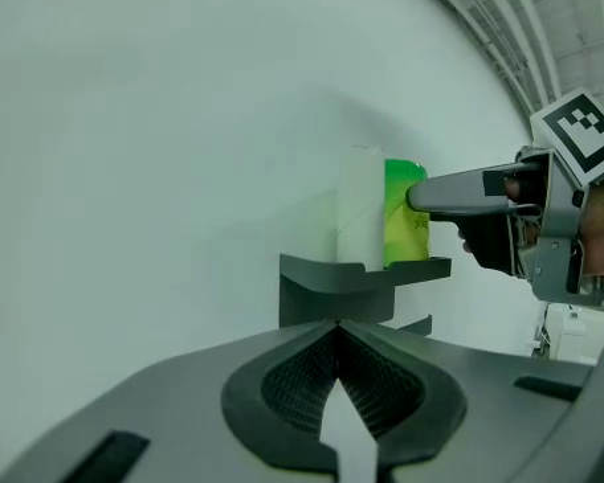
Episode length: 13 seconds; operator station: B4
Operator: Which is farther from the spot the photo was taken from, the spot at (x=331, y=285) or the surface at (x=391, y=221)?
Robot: the surface at (x=391, y=221)
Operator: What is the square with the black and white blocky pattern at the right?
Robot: A fiducial marker
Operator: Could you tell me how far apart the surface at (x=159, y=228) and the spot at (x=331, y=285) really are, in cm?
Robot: 16.1 centimetres
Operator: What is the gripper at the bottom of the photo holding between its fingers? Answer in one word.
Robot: Nothing
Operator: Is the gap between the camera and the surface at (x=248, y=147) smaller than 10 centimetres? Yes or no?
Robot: no
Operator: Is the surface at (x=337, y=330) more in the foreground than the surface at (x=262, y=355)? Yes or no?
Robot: no
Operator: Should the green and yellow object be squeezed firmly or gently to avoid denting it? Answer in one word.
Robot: Gently
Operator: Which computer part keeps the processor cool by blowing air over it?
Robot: The cooling fan
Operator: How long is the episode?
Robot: The episode is 13 seconds long.
